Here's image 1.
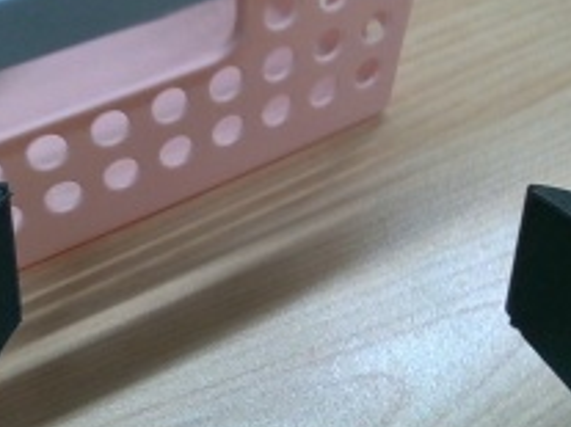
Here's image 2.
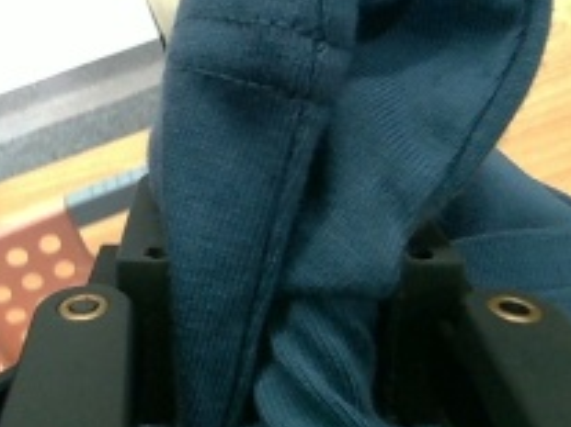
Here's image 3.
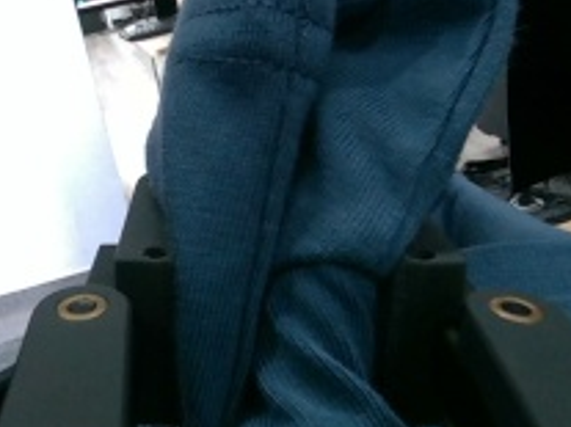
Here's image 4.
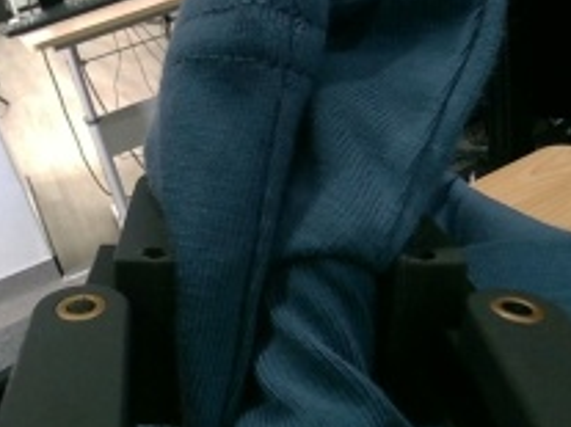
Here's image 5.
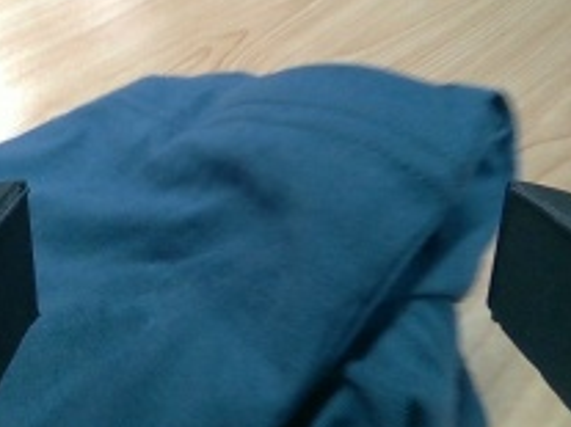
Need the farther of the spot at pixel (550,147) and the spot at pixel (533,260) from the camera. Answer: The spot at pixel (550,147)
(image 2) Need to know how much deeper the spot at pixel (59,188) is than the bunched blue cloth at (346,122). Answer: Approx. 29.5 cm
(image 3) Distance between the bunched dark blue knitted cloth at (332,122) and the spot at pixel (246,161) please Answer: Approx. 1.6 cm
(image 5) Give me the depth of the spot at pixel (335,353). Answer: Approx. 11.6 cm
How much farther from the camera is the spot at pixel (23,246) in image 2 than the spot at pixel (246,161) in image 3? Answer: 16.8 cm
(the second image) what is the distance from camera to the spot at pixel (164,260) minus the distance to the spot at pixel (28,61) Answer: Approx. -160.0 cm
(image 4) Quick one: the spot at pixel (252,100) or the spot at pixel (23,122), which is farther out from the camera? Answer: The spot at pixel (23,122)
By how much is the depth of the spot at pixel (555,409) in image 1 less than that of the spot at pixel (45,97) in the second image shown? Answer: 161.2 cm
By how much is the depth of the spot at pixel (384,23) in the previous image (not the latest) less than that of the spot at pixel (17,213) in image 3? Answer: 165.6 cm
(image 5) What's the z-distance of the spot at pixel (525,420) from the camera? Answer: Approx. 18.2 cm
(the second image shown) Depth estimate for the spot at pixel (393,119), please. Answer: Approx. 8.5 cm
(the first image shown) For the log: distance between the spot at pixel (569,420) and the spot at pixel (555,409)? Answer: Approx. 0.3 cm
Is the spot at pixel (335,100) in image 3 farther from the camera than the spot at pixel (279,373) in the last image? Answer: No
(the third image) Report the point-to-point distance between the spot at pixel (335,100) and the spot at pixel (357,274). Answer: Approx. 2.5 cm
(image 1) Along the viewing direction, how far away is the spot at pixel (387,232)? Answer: Approx. 16.5 cm
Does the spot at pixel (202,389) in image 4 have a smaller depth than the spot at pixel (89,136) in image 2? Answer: Yes
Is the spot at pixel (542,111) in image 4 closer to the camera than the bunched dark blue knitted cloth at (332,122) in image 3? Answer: No
